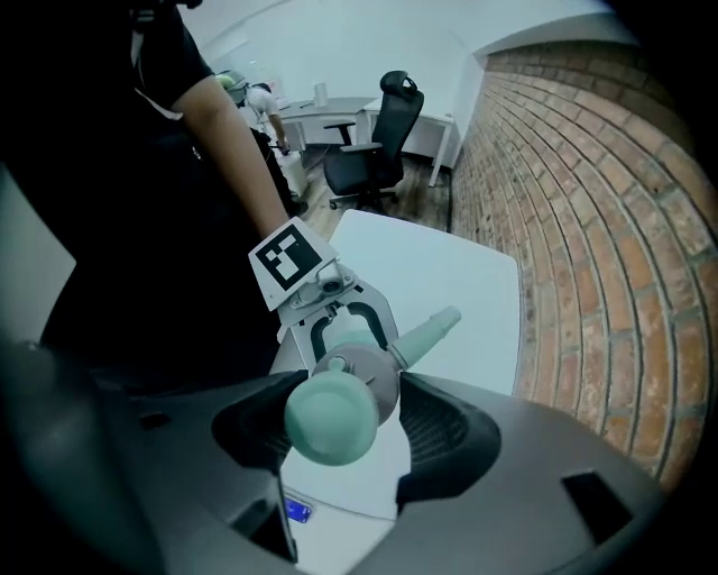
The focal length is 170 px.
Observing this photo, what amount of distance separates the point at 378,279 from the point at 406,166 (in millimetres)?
2210

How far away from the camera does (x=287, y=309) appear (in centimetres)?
18.5

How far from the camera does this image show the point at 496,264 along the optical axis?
0.432 meters

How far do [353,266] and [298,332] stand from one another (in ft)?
0.989

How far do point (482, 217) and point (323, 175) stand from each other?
1.907 meters

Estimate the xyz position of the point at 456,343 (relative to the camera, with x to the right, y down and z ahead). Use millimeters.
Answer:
(247, 123, 364)

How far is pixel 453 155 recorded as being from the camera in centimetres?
150.9

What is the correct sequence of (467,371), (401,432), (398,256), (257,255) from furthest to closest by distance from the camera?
(398,256)
(467,371)
(401,432)
(257,255)

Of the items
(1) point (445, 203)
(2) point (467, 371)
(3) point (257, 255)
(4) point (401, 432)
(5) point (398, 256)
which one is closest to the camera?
(3) point (257, 255)

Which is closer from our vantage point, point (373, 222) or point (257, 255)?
point (257, 255)

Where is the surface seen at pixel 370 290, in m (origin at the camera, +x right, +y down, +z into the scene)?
(0.020, -0.002, 0.199)

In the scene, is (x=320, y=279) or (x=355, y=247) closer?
(x=320, y=279)

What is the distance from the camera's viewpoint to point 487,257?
1.451 feet

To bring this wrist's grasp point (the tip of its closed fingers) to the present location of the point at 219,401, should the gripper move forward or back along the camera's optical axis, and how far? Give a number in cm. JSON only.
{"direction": "back", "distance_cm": 6.3}

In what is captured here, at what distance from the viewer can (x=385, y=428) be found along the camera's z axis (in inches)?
11.70

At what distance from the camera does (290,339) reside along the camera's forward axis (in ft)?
1.253

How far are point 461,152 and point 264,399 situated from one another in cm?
235.2

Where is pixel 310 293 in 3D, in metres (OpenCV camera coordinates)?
(-0.047, 0.002, 0.178)

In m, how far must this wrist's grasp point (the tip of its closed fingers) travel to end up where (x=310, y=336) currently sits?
0.092

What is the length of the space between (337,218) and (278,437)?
67.61 inches

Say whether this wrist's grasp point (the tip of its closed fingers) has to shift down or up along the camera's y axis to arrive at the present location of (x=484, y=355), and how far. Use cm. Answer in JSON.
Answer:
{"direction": "down", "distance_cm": 10.4}

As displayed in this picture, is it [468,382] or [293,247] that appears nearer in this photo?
[293,247]

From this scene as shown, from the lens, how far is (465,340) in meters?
0.363

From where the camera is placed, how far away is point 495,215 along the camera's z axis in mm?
617

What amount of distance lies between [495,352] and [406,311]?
0.851 feet

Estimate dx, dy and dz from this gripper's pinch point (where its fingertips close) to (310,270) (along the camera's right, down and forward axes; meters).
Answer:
(-0.037, -0.075, 0.059)

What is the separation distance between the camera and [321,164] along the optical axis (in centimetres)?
200.2
